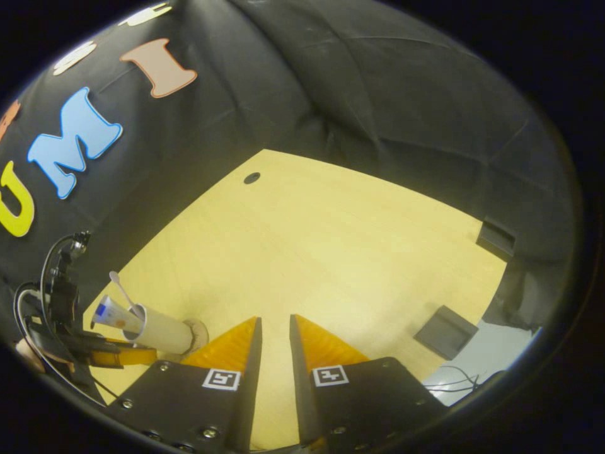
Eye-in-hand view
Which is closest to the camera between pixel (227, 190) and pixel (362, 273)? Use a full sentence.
Comparing pixel (227, 190) and pixel (362, 273), the smaller distance from the camera belongs to pixel (362, 273).
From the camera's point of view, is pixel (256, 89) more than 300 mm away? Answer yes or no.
Yes
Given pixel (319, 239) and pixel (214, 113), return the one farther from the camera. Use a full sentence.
Of pixel (319, 239) and pixel (214, 113), the camera is farther from pixel (214, 113).
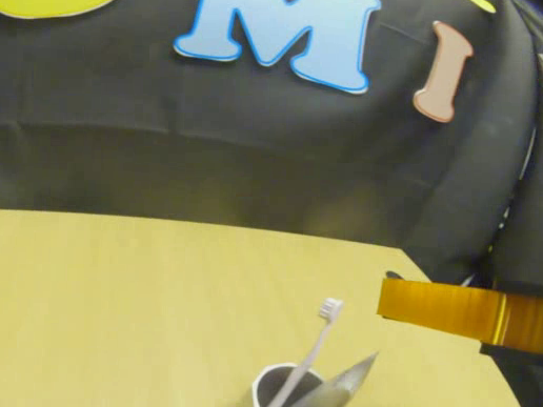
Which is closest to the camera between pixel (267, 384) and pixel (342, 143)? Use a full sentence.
Comparing pixel (267, 384) and pixel (342, 143), the smaller distance from the camera belongs to pixel (267, 384).
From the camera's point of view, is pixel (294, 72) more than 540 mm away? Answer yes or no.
Yes
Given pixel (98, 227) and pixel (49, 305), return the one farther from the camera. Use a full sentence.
Of pixel (98, 227) and pixel (49, 305), the camera is farther from pixel (98, 227).
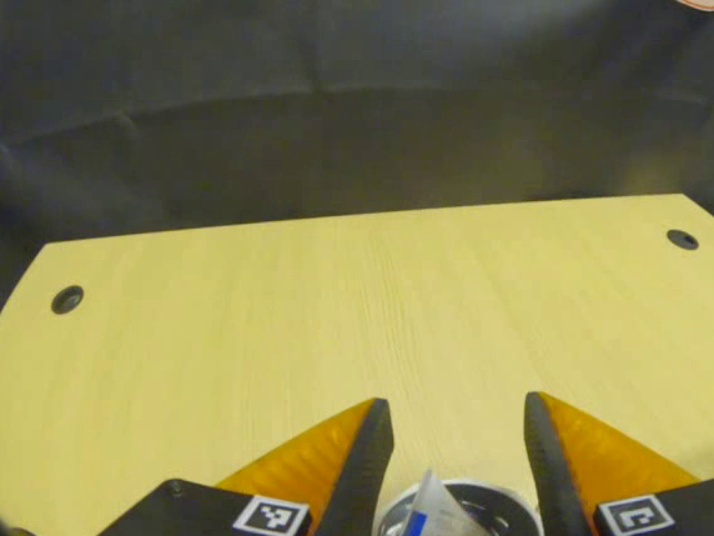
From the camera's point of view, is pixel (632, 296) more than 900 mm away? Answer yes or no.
No
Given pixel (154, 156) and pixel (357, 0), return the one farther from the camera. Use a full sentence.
Of pixel (154, 156) and pixel (357, 0), the camera is farther from pixel (154, 156).
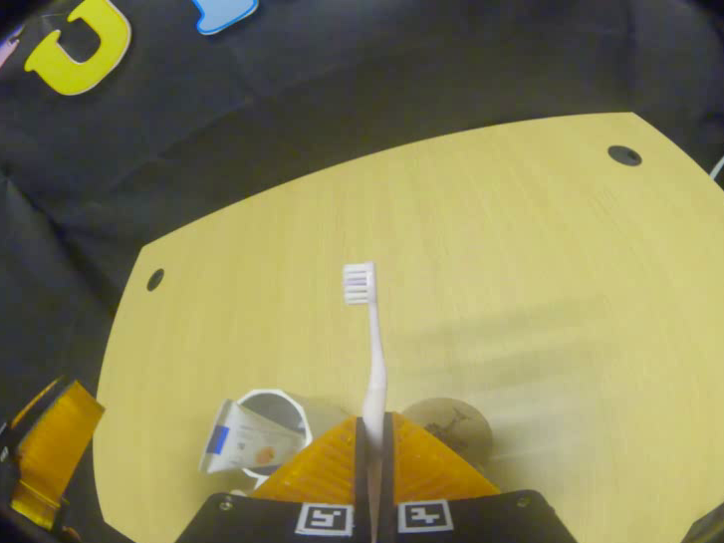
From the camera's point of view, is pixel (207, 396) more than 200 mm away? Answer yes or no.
Yes
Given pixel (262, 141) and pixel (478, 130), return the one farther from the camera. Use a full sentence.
Of pixel (262, 141) and pixel (478, 130), the camera is farther from pixel (262, 141).
